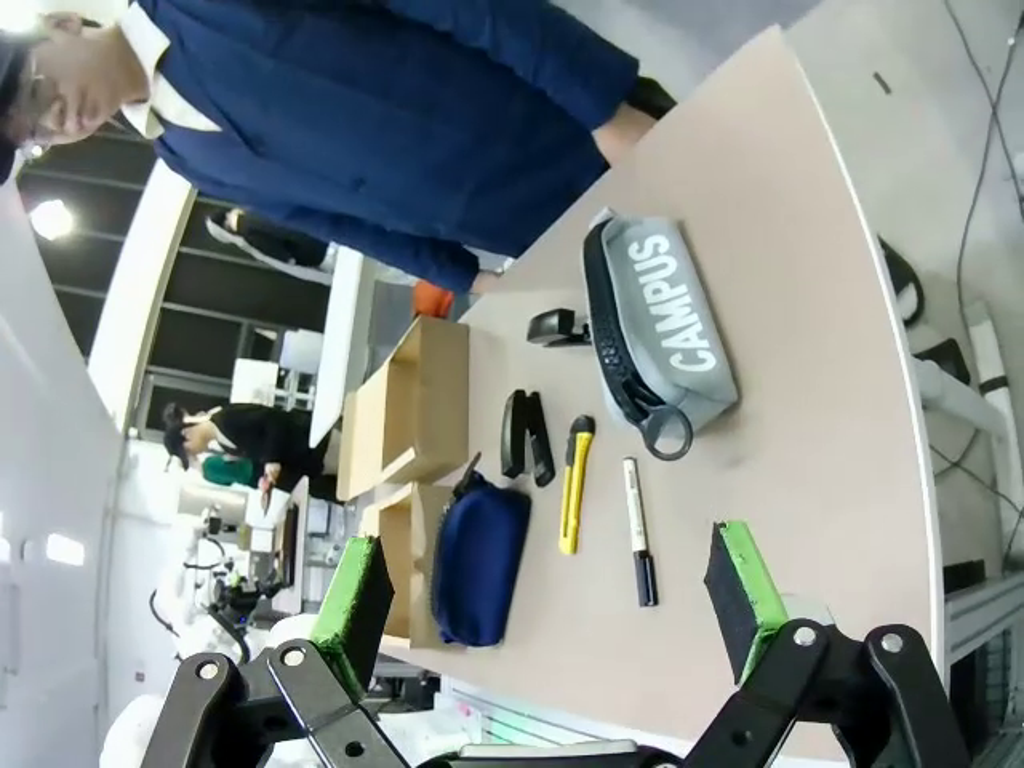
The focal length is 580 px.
Check whether the navy pouch located at (482, 536) measures more than 4.7 centimeters from side to side. Answer yes or no.
Answer:
Yes.
Out of the navy pouch located at (482, 536) and the box located at (428, 391), which one is the farther away?
Answer:
box
